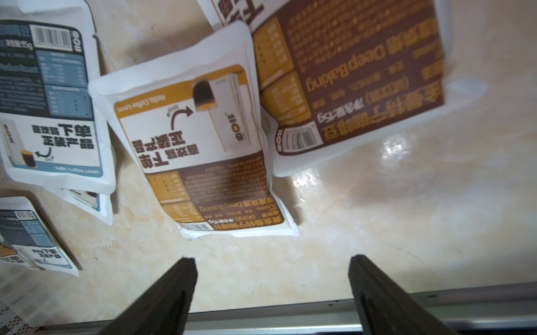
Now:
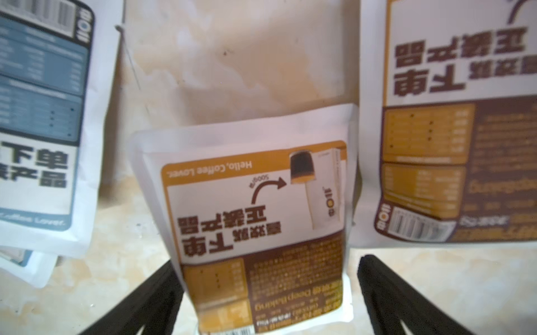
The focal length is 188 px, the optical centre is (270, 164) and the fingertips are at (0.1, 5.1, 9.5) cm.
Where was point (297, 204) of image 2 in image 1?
[205, 129]
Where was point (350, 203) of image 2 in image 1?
[260, 129]
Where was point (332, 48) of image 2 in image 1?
out of view
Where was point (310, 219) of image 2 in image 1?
[219, 142]
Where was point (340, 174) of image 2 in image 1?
[241, 100]
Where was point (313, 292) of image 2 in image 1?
[245, 205]
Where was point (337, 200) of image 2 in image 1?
[242, 125]
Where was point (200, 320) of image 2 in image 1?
[167, 212]
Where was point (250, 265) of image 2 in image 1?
[184, 177]
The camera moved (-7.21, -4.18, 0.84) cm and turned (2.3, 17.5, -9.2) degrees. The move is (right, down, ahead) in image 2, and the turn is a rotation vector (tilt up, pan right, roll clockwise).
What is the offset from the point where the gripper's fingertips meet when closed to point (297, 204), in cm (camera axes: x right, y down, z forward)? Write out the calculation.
Same point in image 1: (205, 129)
Lens distortion: small
Without the rotation = (205, 129) rotated by (-2.3, -17.5, 9.2) degrees = (139, 115)
Shift in x = 139 - 297 = -158 px
Pixels from centre = 139 - 270 = -131 px
Depth = (focal length * move right - pixels from centre * move ahead) / shift = (188 * (-7.21) - (-131) * 0.84) / (-158) = (-1355.48 - (-110.04)) / (-158) = -1245.44 / (-158) = 7.9 cm
Right of the camera = (x - centre x) * depth / focal length = (297 - 270) * 7.9 / 188 = 1.1 cm
Down from the camera = (y - centre y) * depth / focal length = (204 - 164) * 7.9 / 188 = 1.7 cm
From the fingertips = (right, down, depth) - fingertips = (1.1, 1.7, 7.9) - (0.1, 5.1, 9.5) = (1.0, -3.4, -1.6) cm
If I closed now, would that point be between the fingertips? no
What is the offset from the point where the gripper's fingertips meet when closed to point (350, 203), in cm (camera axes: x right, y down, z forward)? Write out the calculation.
Same point in image 1: (260, 129)
Lens distortion: small
Without the rotation = (260, 129) rotated by (-2.3, -17.5, 9.2) degrees = (206, 129)
Shift in x = 206 - 350 = -144 px
Pixels from centre = 206 - 270 = -64 px
Depth = (focal length * move right - pixels from centre * move ahead) / shift = (188 * (-7.21) - (-64) * 0.84) / (-144) = (-1355.48 - (-53.76)) / (-144) = -1301.72 / (-144) = 9.0 cm
Right of the camera = (x - centre x) * depth / focal length = (350 - 270) * 9.0 / 188 = 3.8 cm
Down from the camera = (y - centre y) * depth / focal length = (203 - 164) * 9.0 / 188 = 1.9 cm
From the fingertips = (right, down, depth) - fingertips = (3.8, 1.9, 9.0) - (0.1, 5.1, 9.5) = (3.7, -3.2, -0.5) cm
If I closed now, would that point be between the fingertips? no
